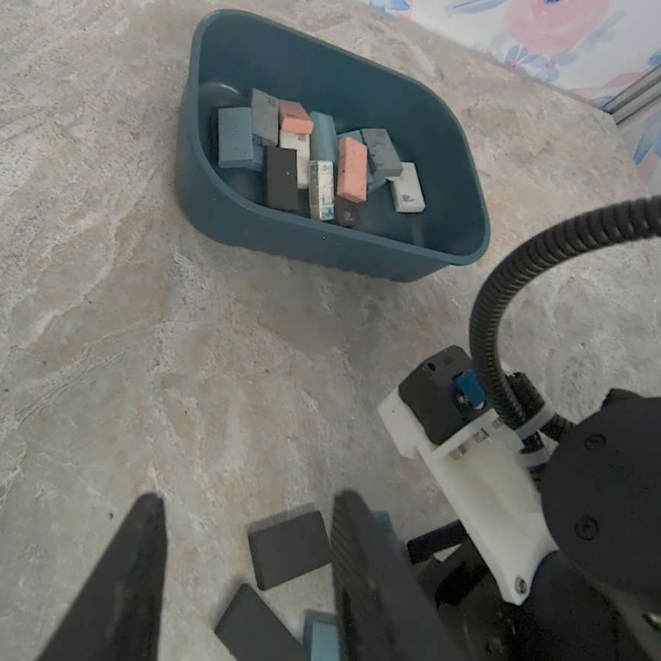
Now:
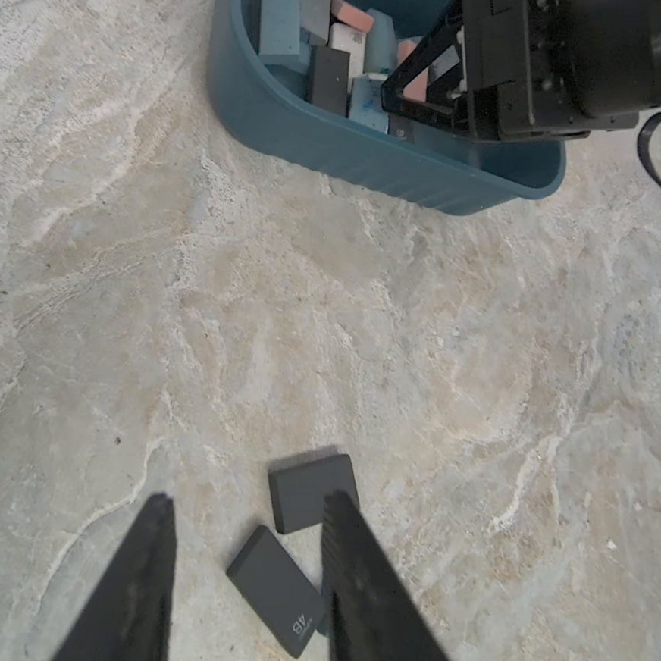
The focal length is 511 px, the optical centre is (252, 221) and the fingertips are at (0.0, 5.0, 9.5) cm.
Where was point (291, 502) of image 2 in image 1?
[269, 559]
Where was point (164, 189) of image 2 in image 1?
[142, 284]
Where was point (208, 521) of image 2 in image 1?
[195, 584]
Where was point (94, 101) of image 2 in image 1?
[78, 215]
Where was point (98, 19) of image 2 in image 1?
[80, 144]
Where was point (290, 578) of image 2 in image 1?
[273, 631]
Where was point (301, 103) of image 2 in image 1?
[252, 205]
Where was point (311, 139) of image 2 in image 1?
[265, 232]
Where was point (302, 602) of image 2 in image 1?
[284, 654]
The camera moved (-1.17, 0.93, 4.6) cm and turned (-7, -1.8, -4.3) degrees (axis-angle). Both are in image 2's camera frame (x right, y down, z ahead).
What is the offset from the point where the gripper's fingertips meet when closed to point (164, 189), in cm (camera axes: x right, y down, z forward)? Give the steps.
Same point in image 1: (142, 284)
Lens distortion: small, but non-square pixels can throw off triangulation
Depth by eye ≈ 27.2 cm
Right of the camera = (x − centre x) × depth / focal length = (164 − 252) × 27.2 / 511 = -4.7 cm
Down from the camera = (y − centre y) × depth / focal length = (189 − 221) × 27.2 / 511 = -1.7 cm
From the fingertips = (right, down, depth) − fingertips = (-4.7, -1.7, 27.2) − (0.0, 5.0, 9.5) = (-4.7, -6.7, 17.7) cm
Between the fingers? no
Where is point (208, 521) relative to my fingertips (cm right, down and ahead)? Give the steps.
Same point in image 1: (195, 584)
Lens distortion: small, but non-square pixels can throw off triangulation
Depth by eye ≈ 23.0 cm
Right of the camera ≈ -2.0 cm
Down from the camera ≈ 12.6 cm
From the fingertips = (right, down, depth) − fingertips = (-2.0, 12.6, 23.0) − (0.0, 5.0, 9.5) = (-2.0, 7.6, 13.5) cm
Between the fingers? no
